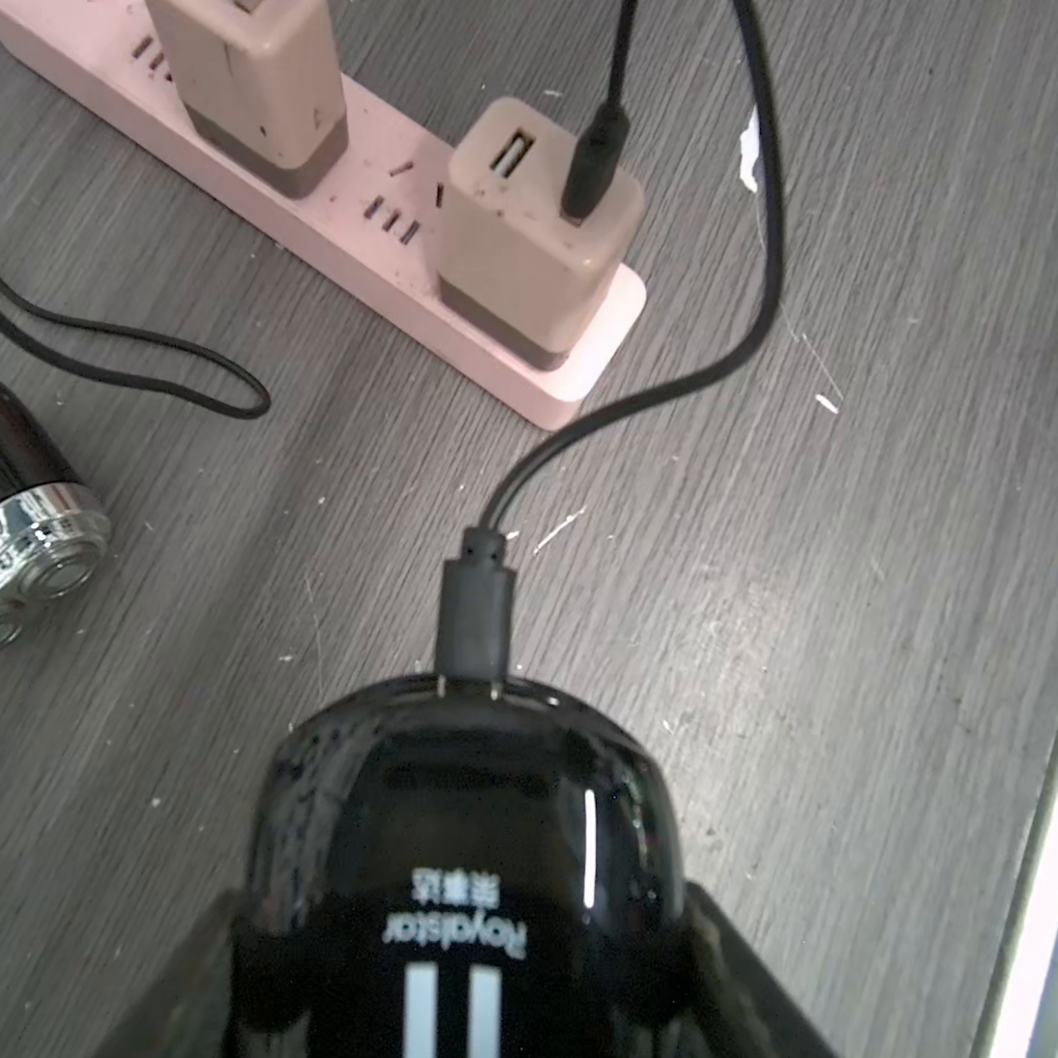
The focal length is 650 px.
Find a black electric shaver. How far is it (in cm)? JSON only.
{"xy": [460, 855], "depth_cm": 6.7}
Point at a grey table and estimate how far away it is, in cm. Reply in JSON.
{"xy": [855, 652], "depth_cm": 19.8}
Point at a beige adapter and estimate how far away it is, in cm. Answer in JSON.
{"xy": [534, 250], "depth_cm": 14.2}
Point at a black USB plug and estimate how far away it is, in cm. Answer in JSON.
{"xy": [593, 161], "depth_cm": 12.9}
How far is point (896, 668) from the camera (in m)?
0.20
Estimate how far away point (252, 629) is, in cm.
18.9
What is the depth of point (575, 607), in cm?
19.6
